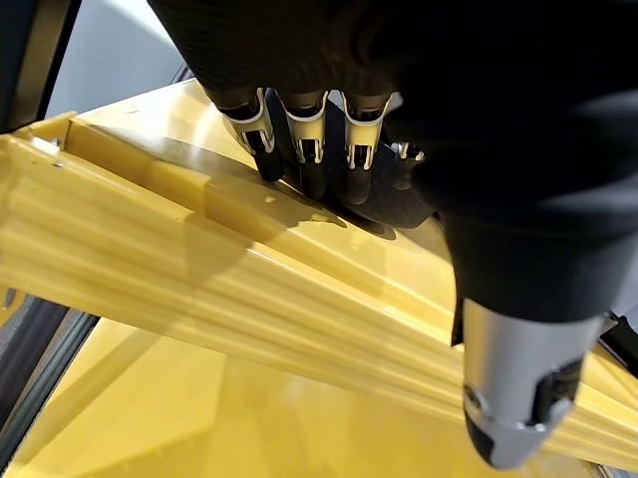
Query: Please report the distance between the lens and pixel (40, 144).
Result: Relative to the camera, pixel (40, 144) sits at a depth of 7.3 cm.
Query: Please report the distance between the lens and pixel (405, 316).
Result: Relative to the camera, pixel (405, 316) sits at a depth of 12.0 cm.
Query: Please report the distance between the lens and pixel (471, 428).
Result: Relative to the camera, pixel (471, 428) sits at a depth of 7.8 cm.
Query: Please report the distance between the lens and pixel (113, 228).
Result: Relative to the camera, pixel (113, 228) sits at a depth of 8.1 cm.
Query: Please report the distance between the lens and pixel (302, 319).
Result: Relative to the camera, pixel (302, 319) sits at a depth of 10.6 cm.
Query: Please report the distance between the lens and pixel (28, 64).
Result: Relative to the camera, pixel (28, 64) sits at a depth of 6.5 cm.
Query: Camera-to-pixel (188, 275) range?
Result: Pixel (188, 275) has a depth from the camera of 9.1 cm.
Query: Please compute the straight-line distance between pixel (188, 275) and pixel (113, 228).
Result: Going straight from pixel (188, 275) to pixel (113, 228) covers 2.2 cm.
